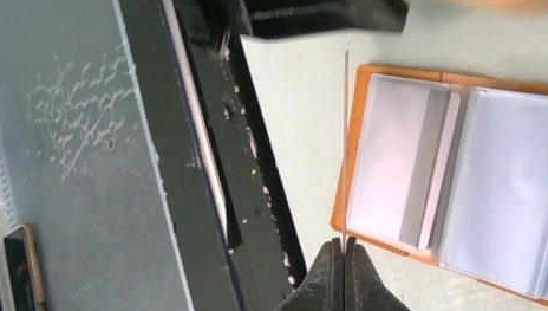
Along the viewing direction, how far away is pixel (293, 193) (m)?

0.354m

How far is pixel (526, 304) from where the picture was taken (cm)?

23.6cm

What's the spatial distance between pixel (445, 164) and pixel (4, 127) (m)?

0.651m

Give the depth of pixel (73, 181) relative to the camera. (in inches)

23.2in

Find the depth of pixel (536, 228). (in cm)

22.0cm

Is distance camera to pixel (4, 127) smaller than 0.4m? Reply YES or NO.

NO

